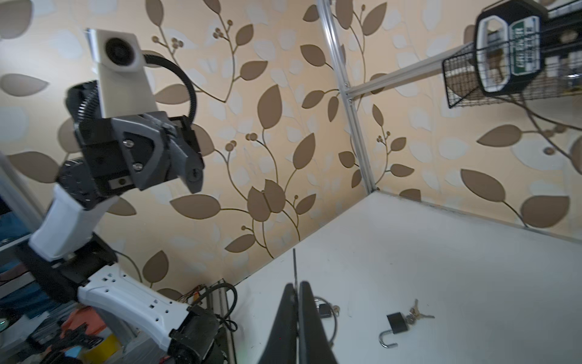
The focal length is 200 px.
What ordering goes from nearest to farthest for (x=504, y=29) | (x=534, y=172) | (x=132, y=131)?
(x=132, y=131), (x=504, y=29), (x=534, y=172)

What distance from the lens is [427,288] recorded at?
44.9 centimetres

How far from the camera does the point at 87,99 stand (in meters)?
0.232

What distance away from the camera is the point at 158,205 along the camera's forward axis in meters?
0.641

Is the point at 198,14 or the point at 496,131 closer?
the point at 496,131

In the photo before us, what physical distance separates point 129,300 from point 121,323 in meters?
0.365

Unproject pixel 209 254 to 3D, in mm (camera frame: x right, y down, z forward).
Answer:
(-316, 257, 721)

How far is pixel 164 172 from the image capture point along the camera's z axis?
0.192 meters

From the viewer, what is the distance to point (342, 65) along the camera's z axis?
2.712ft

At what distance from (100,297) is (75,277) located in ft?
0.186

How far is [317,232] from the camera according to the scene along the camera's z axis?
2.622ft

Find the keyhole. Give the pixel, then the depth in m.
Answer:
(397, 323), 0.400 m

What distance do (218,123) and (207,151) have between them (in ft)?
0.317

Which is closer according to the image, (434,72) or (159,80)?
(434,72)

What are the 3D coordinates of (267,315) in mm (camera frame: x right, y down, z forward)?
(-11, 46, 72)

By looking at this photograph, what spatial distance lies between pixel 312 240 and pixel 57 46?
881 millimetres

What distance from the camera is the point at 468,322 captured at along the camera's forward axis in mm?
369

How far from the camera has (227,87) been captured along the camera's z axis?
2.246 ft
